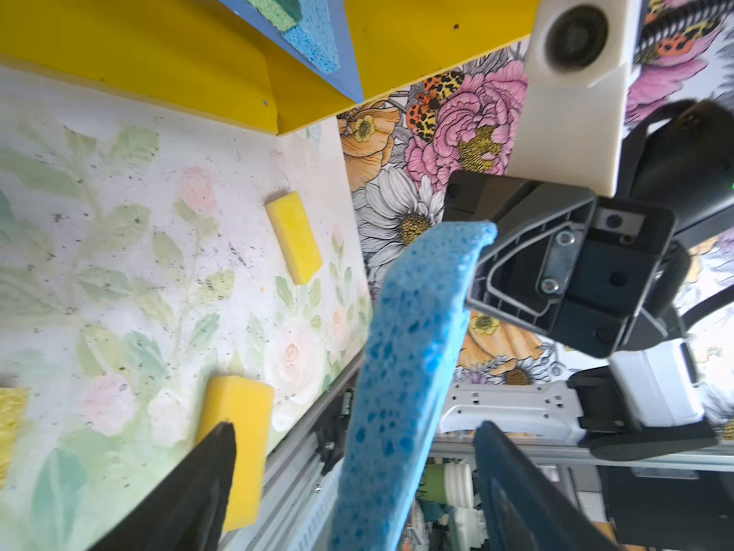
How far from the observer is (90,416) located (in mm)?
201

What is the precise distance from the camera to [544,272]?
14.7 cm

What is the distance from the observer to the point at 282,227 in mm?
418

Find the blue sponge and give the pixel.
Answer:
[404,372]

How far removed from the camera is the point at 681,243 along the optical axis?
0.199 m

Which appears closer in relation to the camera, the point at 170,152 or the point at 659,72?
the point at 170,152

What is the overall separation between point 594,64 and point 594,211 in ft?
0.193

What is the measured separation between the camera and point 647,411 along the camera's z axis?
13.68 inches

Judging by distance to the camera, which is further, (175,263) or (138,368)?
(175,263)

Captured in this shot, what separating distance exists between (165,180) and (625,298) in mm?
340

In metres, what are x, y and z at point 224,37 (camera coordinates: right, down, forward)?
(-0.173, -0.269, 0.360)

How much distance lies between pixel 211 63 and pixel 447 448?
0.885m

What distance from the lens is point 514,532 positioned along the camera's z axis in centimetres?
8.3

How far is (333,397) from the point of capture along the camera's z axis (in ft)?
1.621

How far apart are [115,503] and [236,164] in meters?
0.315

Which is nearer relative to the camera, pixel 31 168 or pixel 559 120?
pixel 559 120

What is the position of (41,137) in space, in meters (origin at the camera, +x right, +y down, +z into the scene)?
(-0.213, -0.085, 0.193)

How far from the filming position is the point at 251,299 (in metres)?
0.359
